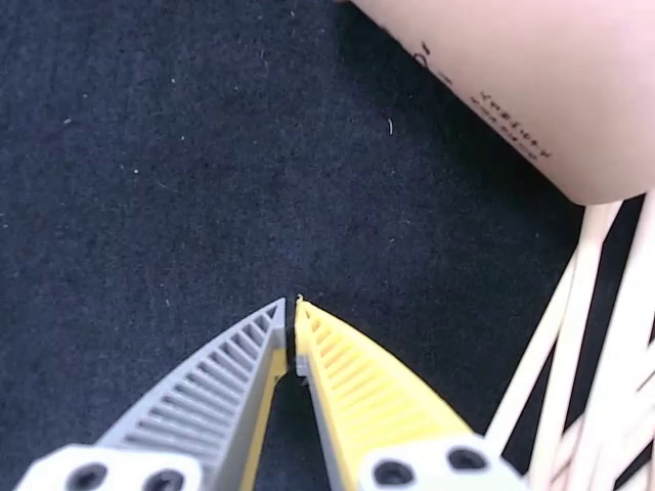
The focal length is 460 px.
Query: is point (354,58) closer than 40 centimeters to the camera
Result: yes
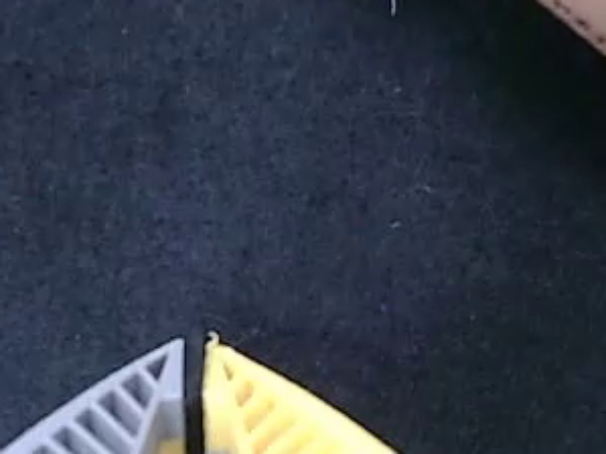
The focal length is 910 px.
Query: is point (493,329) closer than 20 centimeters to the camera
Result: yes
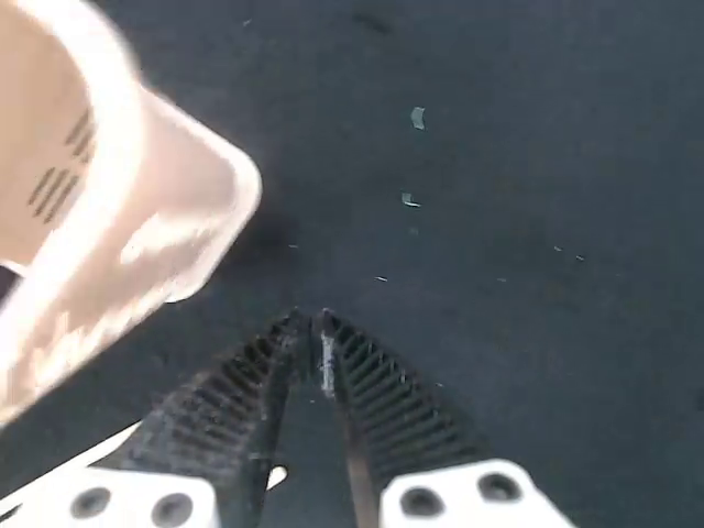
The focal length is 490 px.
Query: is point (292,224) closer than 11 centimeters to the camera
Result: no
